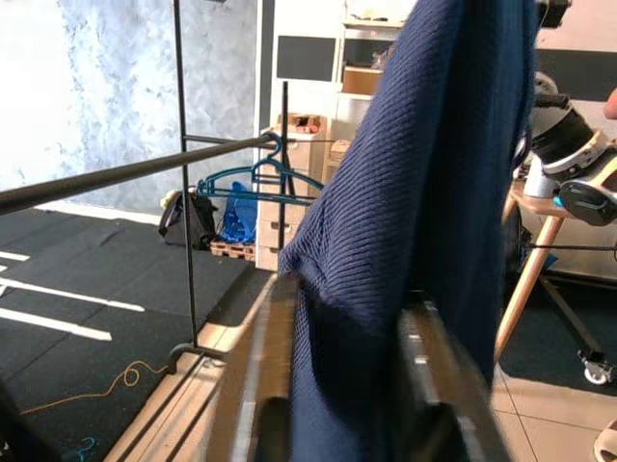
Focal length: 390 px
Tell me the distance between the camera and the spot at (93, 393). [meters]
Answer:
1.020
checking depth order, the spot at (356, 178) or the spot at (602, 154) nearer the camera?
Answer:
spot at (356, 178)
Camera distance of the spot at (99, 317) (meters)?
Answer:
1.291
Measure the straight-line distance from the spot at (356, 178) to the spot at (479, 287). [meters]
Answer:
0.046
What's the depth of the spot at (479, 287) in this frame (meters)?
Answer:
0.098
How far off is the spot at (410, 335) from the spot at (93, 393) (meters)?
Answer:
1.194
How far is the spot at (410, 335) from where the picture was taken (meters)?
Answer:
0.073
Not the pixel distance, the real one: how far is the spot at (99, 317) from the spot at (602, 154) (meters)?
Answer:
1.392
